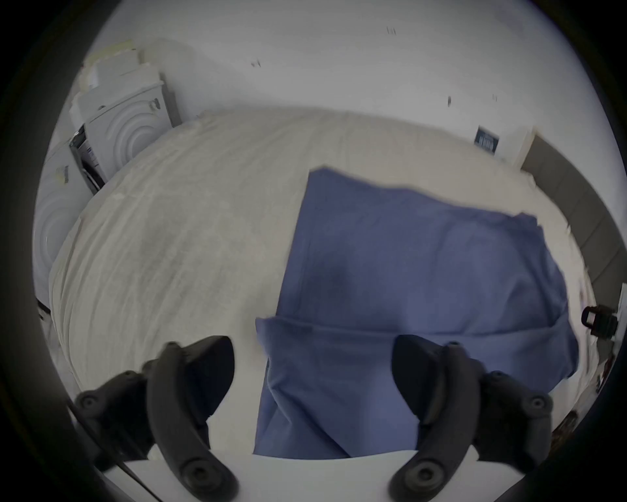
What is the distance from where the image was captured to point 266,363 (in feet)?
0.42

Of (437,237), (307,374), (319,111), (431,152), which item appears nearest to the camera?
(307,374)

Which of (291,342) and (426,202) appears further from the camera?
(426,202)

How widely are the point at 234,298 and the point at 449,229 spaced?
286 millimetres

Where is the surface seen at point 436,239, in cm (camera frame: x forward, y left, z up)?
(20.9, -16.1, 1.6)

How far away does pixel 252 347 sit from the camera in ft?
0.45

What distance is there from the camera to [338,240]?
0.20 meters

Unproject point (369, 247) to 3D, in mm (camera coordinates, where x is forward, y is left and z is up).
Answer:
(197, -60, 5)

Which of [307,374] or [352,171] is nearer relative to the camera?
[307,374]

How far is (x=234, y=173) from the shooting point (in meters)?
0.29

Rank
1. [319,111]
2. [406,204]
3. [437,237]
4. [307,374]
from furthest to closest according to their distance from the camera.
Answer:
[319,111], [406,204], [437,237], [307,374]

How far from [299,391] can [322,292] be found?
0.09 metres

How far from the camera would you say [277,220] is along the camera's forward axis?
218 millimetres

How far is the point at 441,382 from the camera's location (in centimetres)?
4.6

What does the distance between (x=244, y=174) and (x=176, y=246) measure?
16.2cm

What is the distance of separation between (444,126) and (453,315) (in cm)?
101.0

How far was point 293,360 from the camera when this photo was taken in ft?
0.43

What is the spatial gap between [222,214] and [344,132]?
38.9cm

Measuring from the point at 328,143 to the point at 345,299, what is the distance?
1.114 ft

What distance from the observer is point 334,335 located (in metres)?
0.14

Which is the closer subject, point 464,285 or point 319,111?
point 464,285

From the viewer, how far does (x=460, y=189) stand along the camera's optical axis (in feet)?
0.96

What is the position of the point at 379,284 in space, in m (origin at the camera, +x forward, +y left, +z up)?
(0.172, -0.064, -0.032)
